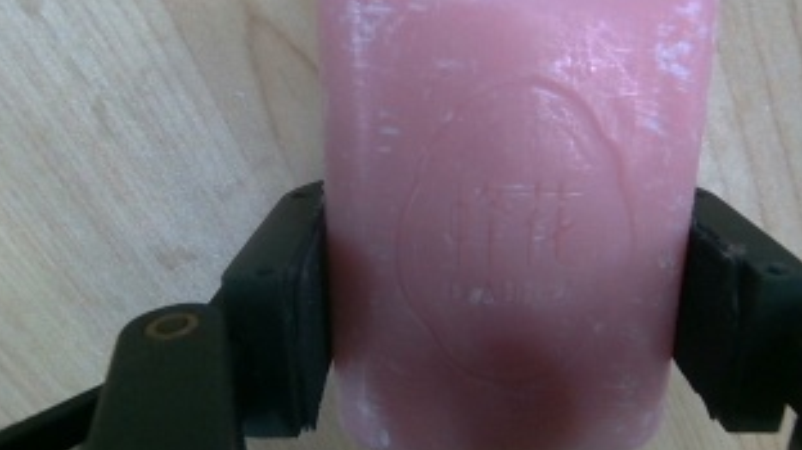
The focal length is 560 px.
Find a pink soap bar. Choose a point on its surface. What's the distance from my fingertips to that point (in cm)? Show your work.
Where the fingertips would meet: at (505, 235), depth ≈ 11.2 cm
Pink soap bar: at (517, 50), depth ≈ 6.2 cm
Ahead = object depth − fingertip depth = 6.2 − 11.2 = -5.0 cm
Right of the fingertips ≈ -0.3 cm
Down from the fingertips ≈ -2.4 cm
Total distance = √(ahead² + right² + down²) = √((-5.0)² + (-0.3)² + (-2.4)²) = 5.6 cm
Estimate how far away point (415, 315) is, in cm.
7.0
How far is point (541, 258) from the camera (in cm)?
6.8
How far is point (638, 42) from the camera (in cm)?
6.3
